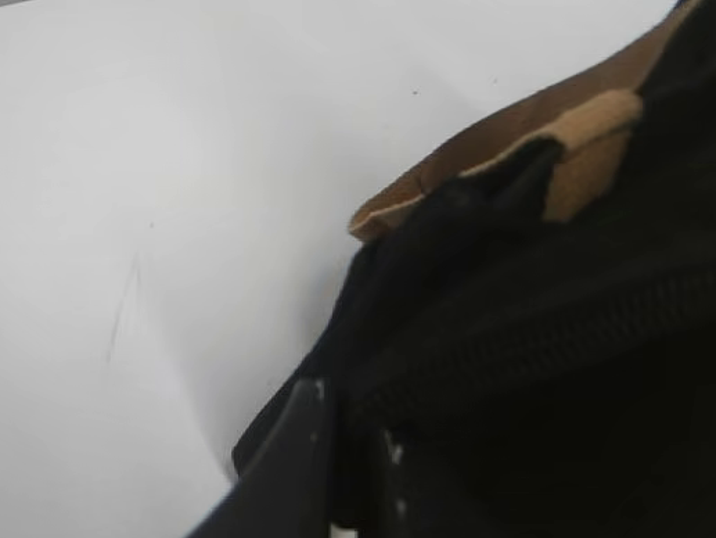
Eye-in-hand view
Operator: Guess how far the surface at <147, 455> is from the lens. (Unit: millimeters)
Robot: 244
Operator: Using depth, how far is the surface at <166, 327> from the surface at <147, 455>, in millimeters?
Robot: 51
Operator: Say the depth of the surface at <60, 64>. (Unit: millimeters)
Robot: 331
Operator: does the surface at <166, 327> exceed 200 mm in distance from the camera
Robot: Yep.
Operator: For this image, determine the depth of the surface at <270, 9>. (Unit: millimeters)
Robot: 386
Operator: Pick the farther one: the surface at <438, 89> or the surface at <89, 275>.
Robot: surface at <438, 89>
